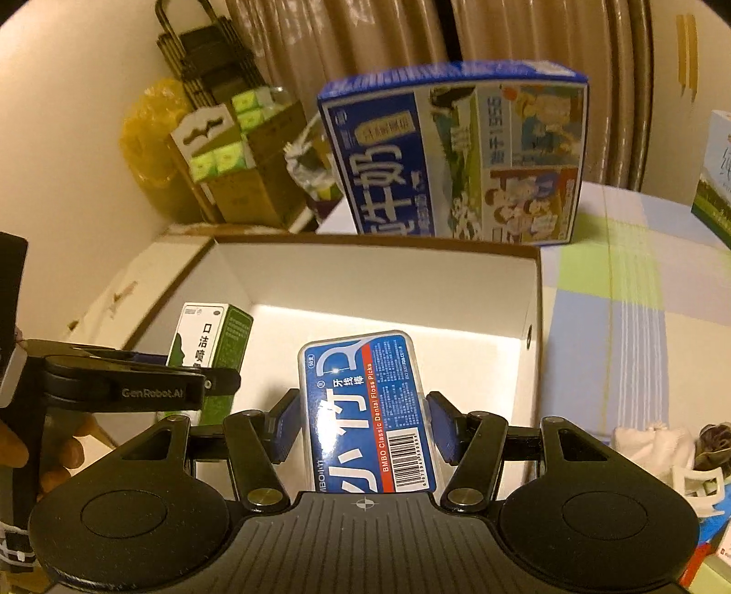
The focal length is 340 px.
From the camera's point of view, which is nearer: point (345, 92) or the blue milk carton at pixel (456, 155)? Answer: Pretty sure it's point (345, 92).
I'm trying to tell which is farther from the camera, point (154, 282) or point (629, 268). Answer: That's point (154, 282).
Say which is more distant from the camera: point (279, 432) or point (445, 157). Answer: Point (445, 157) is the more distant one.
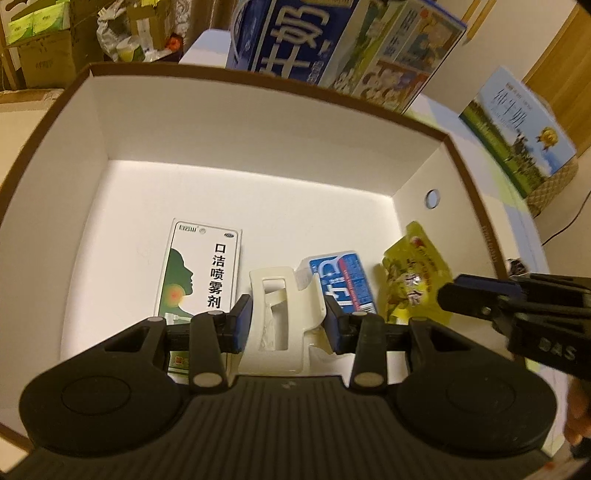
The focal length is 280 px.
From the camera's point of view, which is nearer: the green spray carton at pixel (201, 266) or the open white box at pixel (259, 122)? Answer: Pretty sure it's the green spray carton.
I'm trying to tell which is farther from the camera, point (307, 36) or point (457, 56). Answer: That's point (457, 56).
Say which is more distant from the camera: the blue packet at pixel (345, 277) or point (323, 246). Answer: Point (323, 246) is the more distant one.
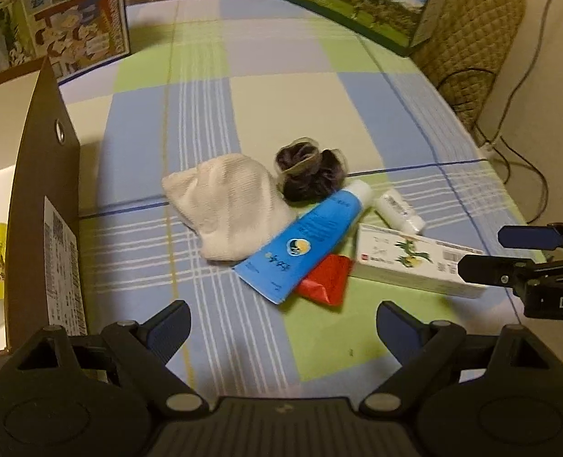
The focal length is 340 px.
From the camera's point of view, which is nearer: point (105, 323) or point (192, 234)? Answer: Pretty sure it's point (105, 323).
I'm trying to tell which is farther from the camera, the white sock at pixel (227, 203) or the tablecloth at pixel (293, 89). Answer: That's the tablecloth.
Say which is more distant from the camera: point (111, 156) or the blue tube at pixel (306, 239). Answer: Point (111, 156) is the more distant one.
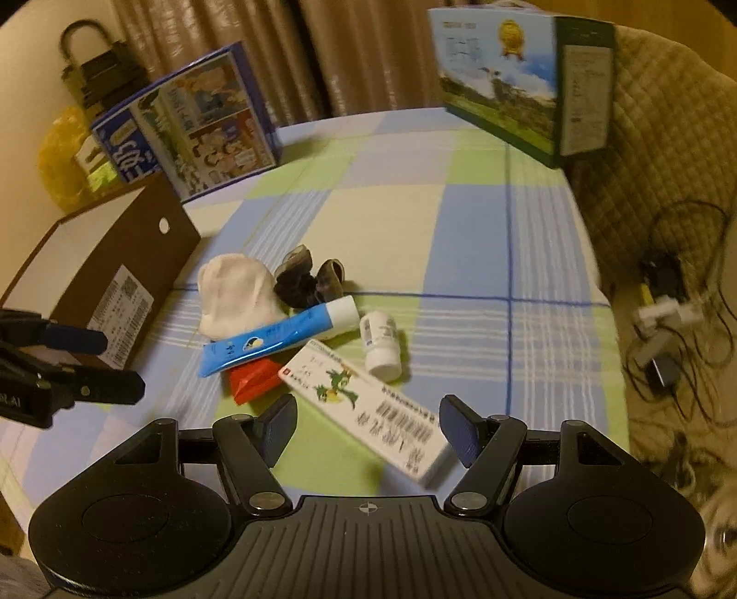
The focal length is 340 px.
From the camera's point of view, which is nearer: the long white carton at pixel (369, 408) or the brown box at pixel (125, 262)? Answer: Pretty sure it's the long white carton.
I'm trying to tell which is farther from the camera, point (247, 161) or the small white bottle at pixel (380, 343). Answer: That's point (247, 161).
Say which is more distant from the camera: point (442, 65) or point (461, 237). Answer: Point (442, 65) is the more distant one.
